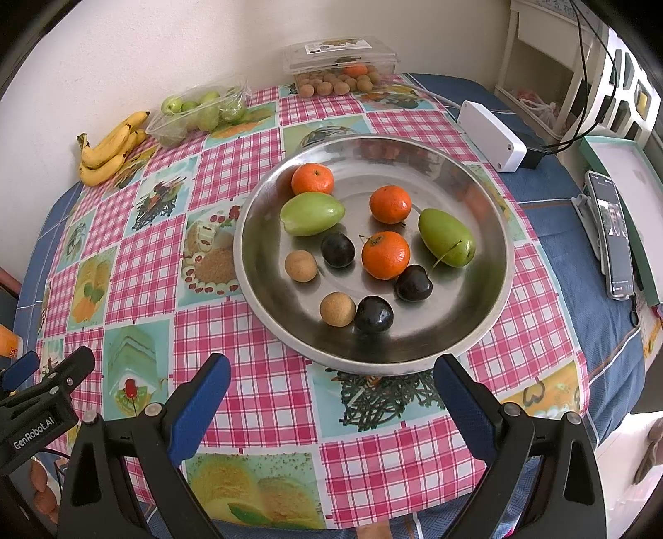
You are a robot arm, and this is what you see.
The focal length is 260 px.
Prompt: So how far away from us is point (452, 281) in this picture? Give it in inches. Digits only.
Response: 7.6

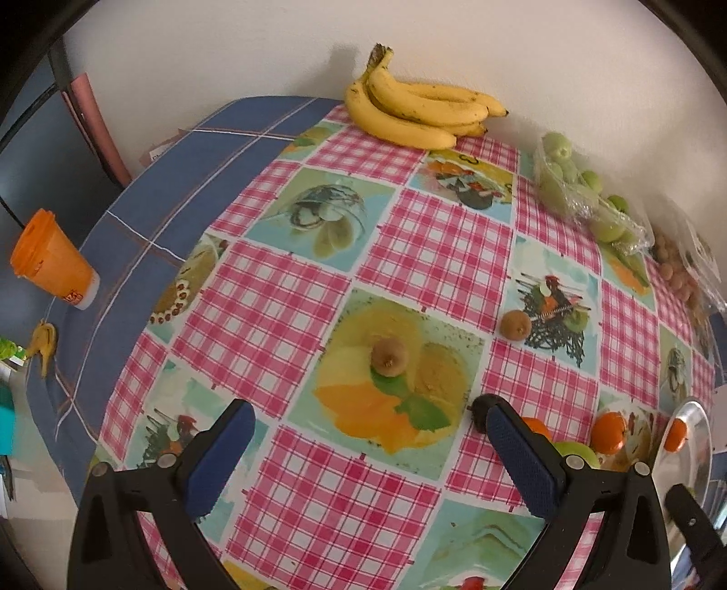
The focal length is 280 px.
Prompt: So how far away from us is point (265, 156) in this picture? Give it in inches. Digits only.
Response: 11.8

